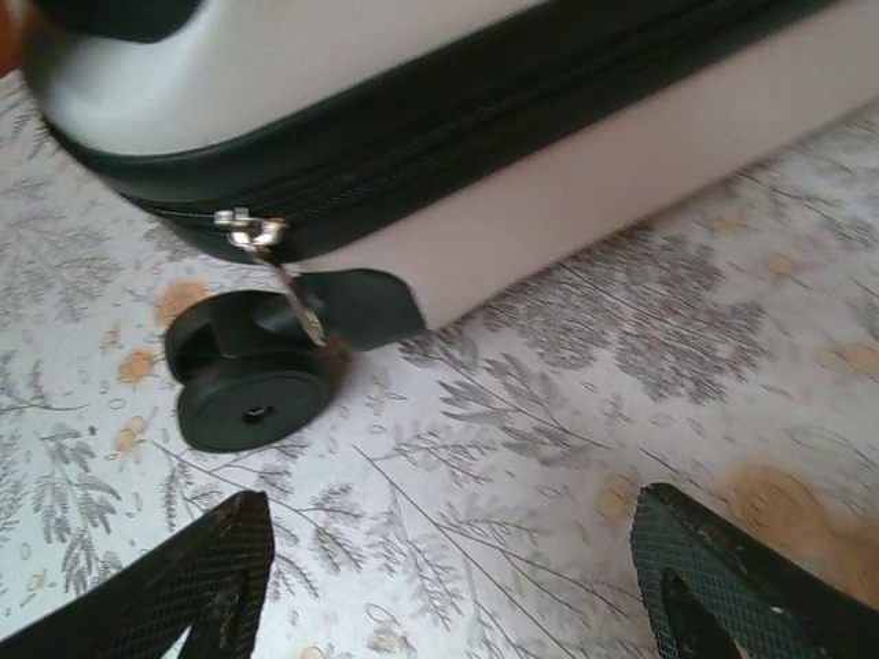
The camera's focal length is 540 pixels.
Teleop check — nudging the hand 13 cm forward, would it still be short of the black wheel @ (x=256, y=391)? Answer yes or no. no
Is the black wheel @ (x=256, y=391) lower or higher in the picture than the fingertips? higher
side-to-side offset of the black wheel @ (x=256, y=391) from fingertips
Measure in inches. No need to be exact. 3 in left
